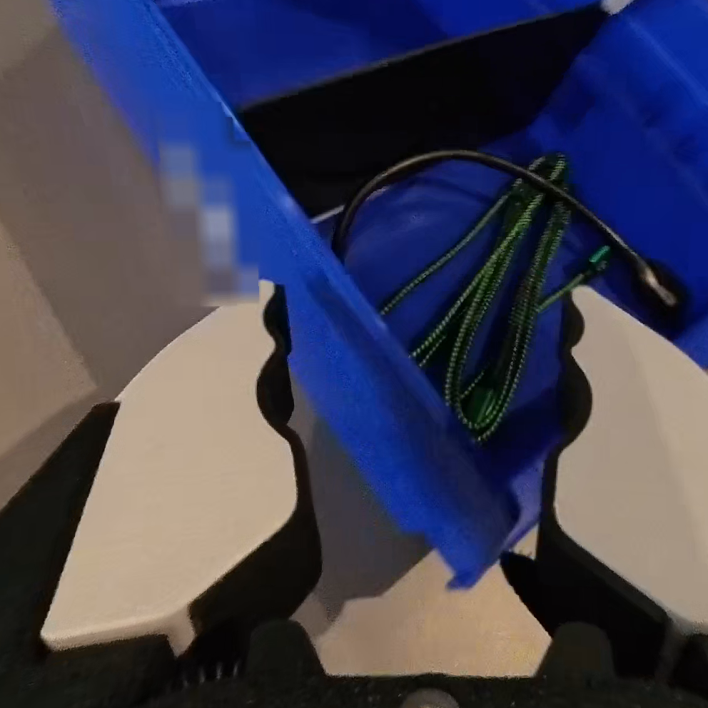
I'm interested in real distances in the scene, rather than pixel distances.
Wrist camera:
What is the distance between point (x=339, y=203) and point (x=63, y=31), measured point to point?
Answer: 0.143 meters.
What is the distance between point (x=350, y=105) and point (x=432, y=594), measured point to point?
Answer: 0.169 meters.
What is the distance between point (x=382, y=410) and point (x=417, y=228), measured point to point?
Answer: 0.131 meters.
